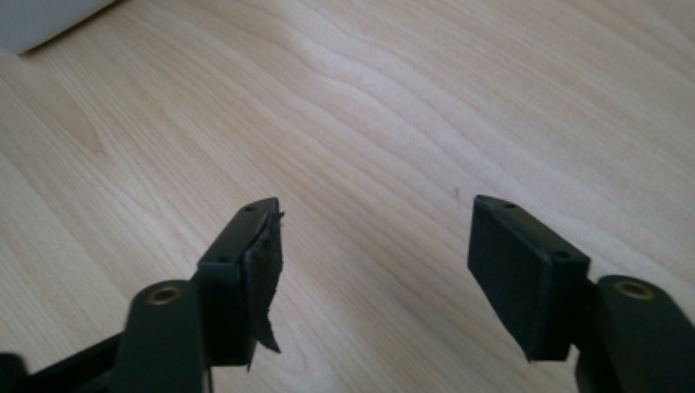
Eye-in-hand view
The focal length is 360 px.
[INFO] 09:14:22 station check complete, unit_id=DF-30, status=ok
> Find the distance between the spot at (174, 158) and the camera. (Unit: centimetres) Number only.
18
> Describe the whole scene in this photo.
Two dark gripper fingers reach in from the bottom of the view over a light surface with a wood-grain pattern. Nothing is held between them. Part of a pale, smooth object shows in the top left corner.
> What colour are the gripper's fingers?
Black
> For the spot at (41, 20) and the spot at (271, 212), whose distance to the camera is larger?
spot at (41, 20)
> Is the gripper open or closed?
Open
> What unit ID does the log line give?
DF-30
